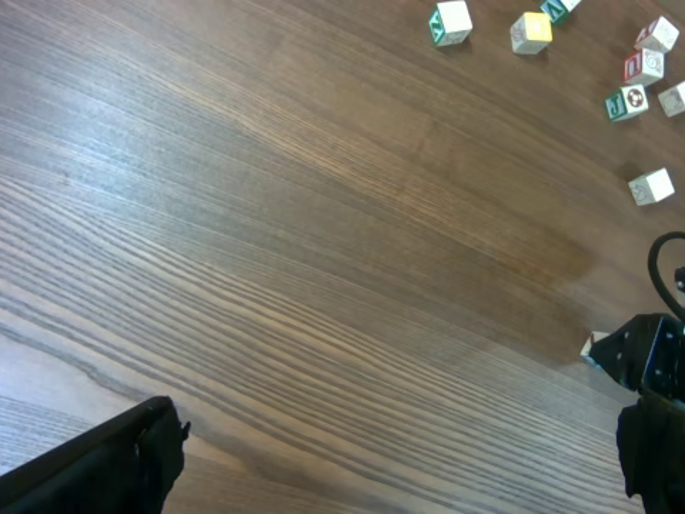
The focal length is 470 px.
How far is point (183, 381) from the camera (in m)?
0.388
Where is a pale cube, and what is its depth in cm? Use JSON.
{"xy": [450, 22], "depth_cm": 45.3}
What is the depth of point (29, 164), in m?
0.368
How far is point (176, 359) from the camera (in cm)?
38.8
